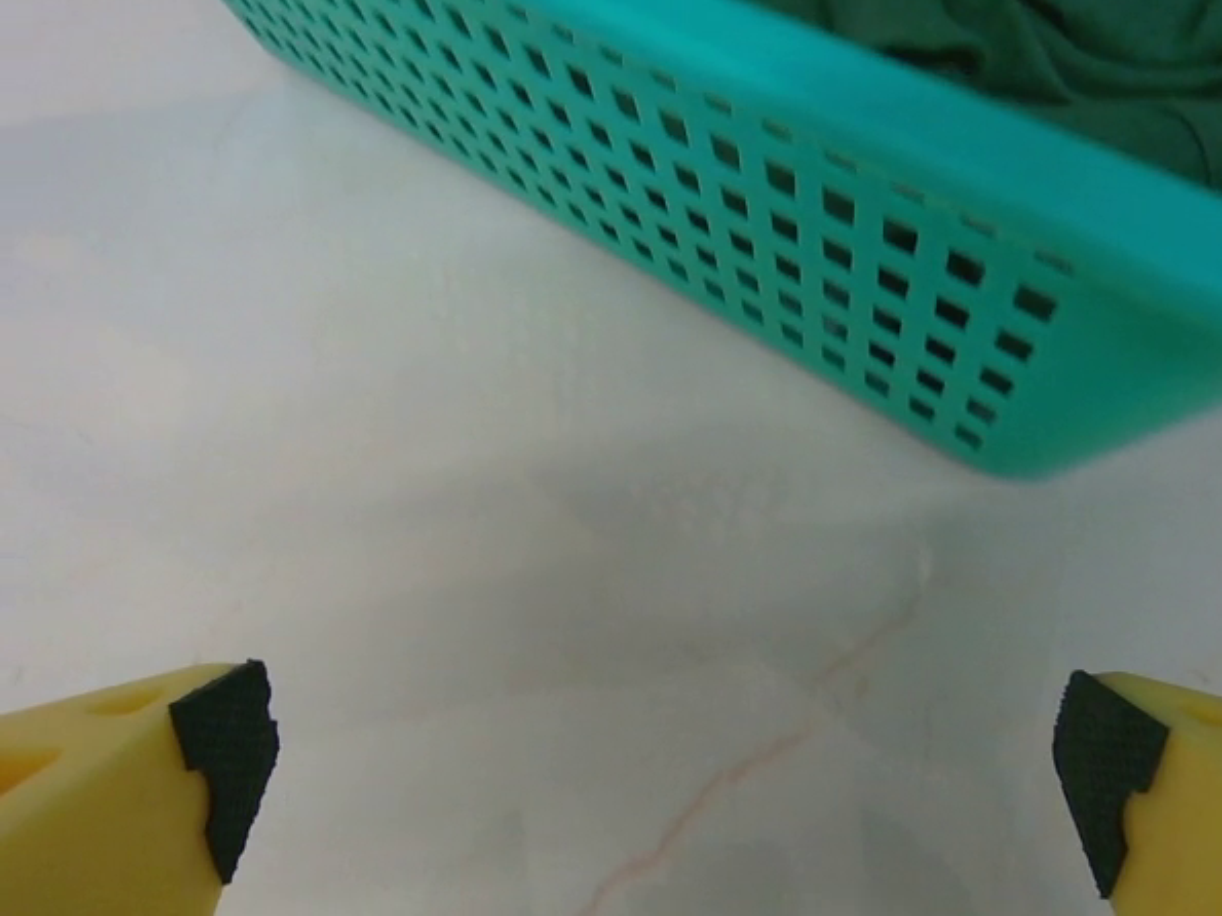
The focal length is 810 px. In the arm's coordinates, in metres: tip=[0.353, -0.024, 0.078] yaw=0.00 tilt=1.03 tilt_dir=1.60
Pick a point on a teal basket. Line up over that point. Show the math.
Teal basket: pixel (1034, 298)
Spot straight below the gripper: (678, 791)
Gap right in the image ≈ 0.052 m
Gap up in the image ≈ 0.053 m
Image right, in the arm's axes = (cos(yaw), sin(yaw)) = (cos(0.00), sin(0.00)) = (1.000, 0.000)
Image up, in the arm's axes = (-sin(yaw), cos(yaw)) = (0.000, 1.000)
Move = gap right · image right + gap up · image up = 0.052 · (1.000, 0.000) + 0.053 · (0.000, 1.000) = (0.052, 0.053) m
Goal = tip + move = (0.353, -0.024) + (0.052, 0.053) = (0.405, 0.029) m
Distance to move = √(0.052² + 0.053²) = 0.074 m
Lined up already (within 0.02 m)? 0.074 ≥ 0.02, so no
